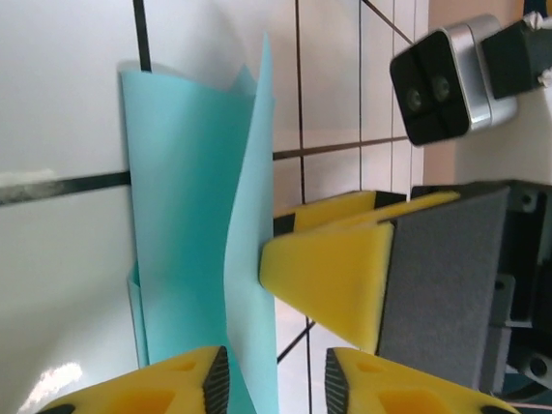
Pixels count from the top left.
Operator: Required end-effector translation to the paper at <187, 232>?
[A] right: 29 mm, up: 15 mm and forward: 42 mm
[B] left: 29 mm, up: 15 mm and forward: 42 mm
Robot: [B] left: 29 mm, up: 15 mm and forward: 42 mm
